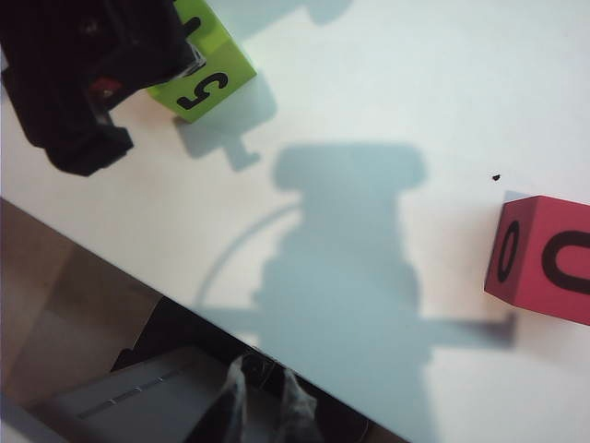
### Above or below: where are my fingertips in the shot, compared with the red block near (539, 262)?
Below.

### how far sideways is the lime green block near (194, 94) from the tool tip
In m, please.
Left: 0.056 metres.

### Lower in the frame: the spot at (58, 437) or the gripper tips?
The spot at (58, 437).

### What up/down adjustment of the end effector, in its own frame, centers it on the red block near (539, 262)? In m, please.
Down: 0.030 metres.

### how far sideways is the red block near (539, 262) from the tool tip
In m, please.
Right: 0.111 metres.

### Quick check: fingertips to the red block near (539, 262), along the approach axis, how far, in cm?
Around 8.7 centimetres.

